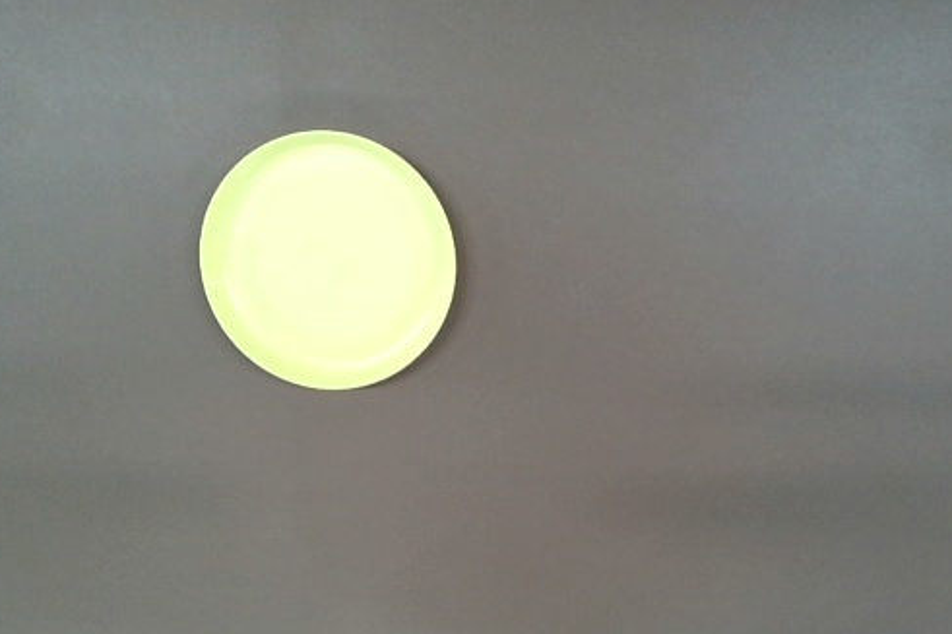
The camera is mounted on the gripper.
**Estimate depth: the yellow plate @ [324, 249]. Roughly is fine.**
Around 55 cm.

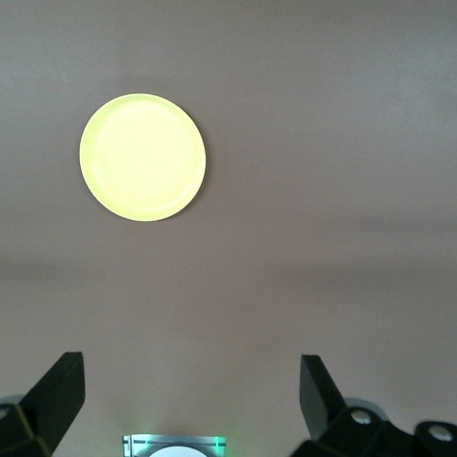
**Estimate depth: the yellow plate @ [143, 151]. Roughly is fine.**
Around 55 cm.

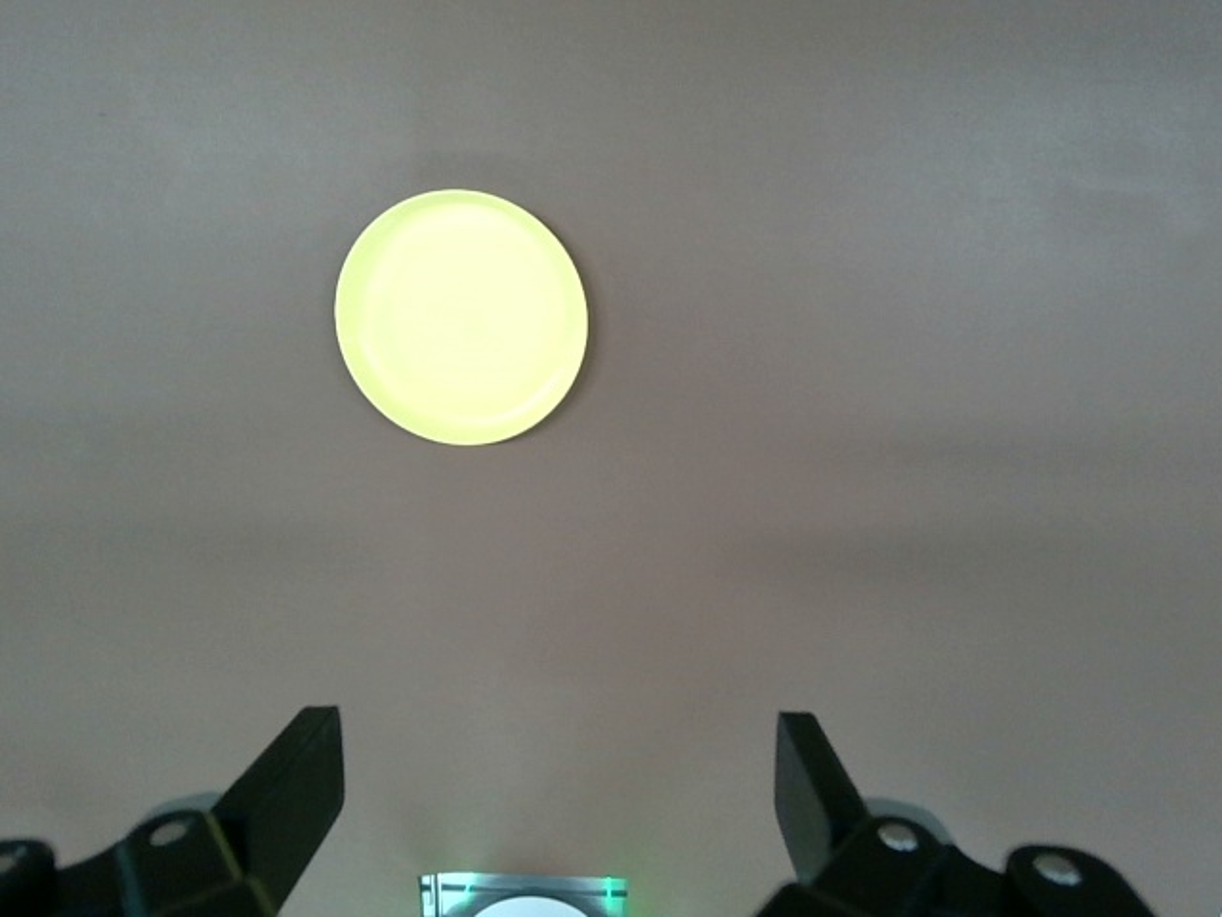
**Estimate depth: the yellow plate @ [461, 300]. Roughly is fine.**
Around 55 cm.

